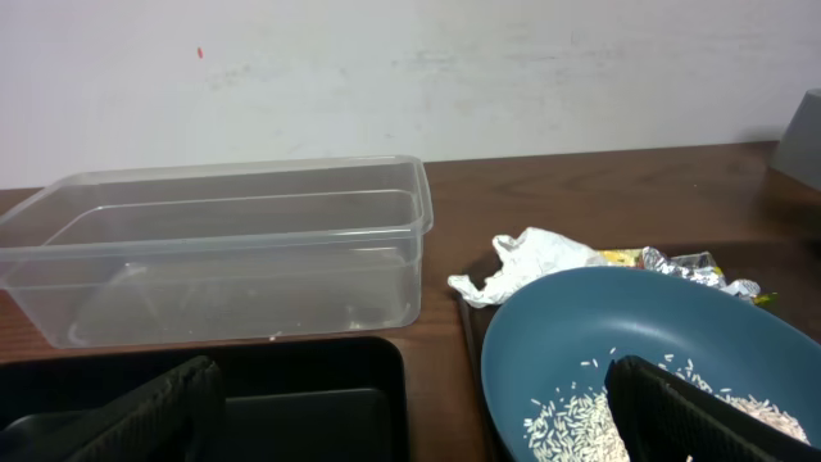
Give the horizontal offset in the image from the fingertips to the dark-blue bowl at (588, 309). Report lengths in millimeters.
right: 130

How far does the hand need to go straight ahead to be even with the dark-blue bowl (millimeters)?
182

